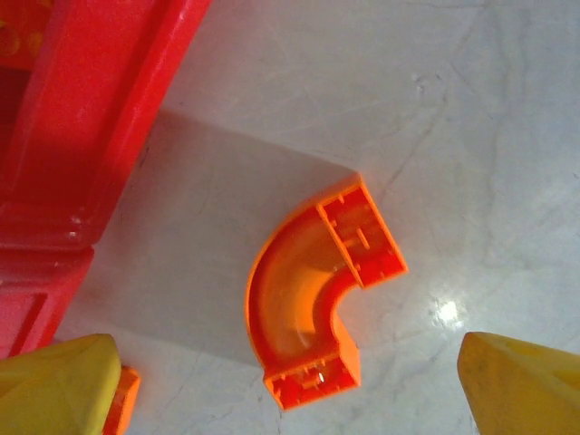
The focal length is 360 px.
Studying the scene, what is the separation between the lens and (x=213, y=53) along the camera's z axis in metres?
0.114

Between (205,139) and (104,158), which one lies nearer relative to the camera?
(104,158)

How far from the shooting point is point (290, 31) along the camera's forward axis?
109mm

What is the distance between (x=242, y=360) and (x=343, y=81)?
11.4cm

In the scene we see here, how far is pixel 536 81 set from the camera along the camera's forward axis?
103mm

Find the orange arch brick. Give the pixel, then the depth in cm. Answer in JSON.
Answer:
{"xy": [281, 299], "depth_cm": 12.3}

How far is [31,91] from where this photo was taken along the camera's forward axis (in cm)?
7.6

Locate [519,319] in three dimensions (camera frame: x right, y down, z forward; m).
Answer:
(0.083, 0.036, 0.125)

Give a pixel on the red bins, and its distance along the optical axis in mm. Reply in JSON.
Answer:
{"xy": [91, 118], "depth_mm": 81}

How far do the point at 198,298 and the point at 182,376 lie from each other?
1.61 inches

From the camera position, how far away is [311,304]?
122 millimetres

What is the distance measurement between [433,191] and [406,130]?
2.2 cm

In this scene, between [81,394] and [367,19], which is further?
[367,19]

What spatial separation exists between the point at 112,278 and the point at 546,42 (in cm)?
16.9

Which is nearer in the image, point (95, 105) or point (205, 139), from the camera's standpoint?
point (95, 105)

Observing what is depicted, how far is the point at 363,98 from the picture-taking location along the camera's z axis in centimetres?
11.2

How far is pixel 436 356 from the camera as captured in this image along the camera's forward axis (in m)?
0.134

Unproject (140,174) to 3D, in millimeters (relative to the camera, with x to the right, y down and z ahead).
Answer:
(-53, -16, 130)

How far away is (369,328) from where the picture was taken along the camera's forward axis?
13.5 centimetres
